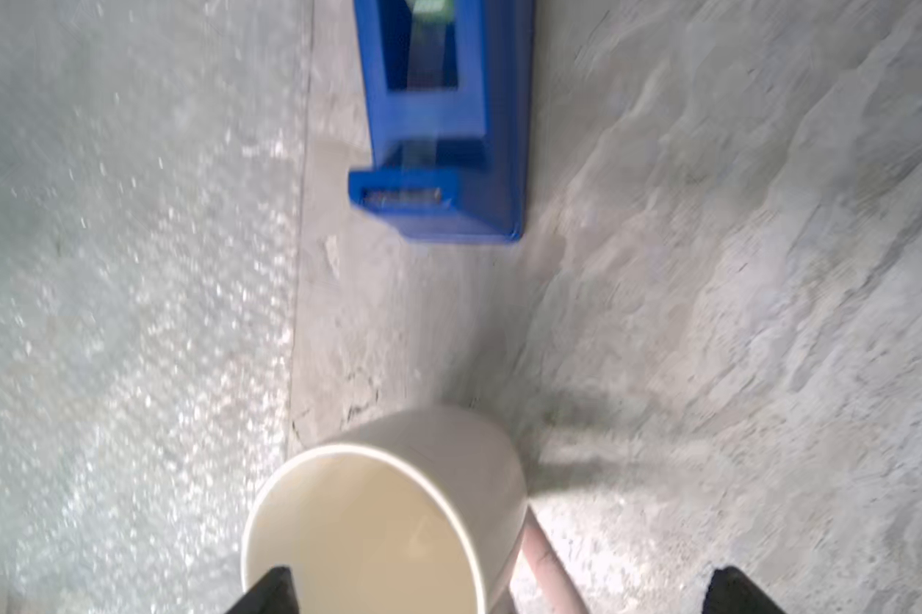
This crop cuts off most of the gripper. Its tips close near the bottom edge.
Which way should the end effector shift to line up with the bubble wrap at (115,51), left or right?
The answer is left.
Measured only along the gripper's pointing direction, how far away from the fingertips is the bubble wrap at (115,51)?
10.6 in forward.
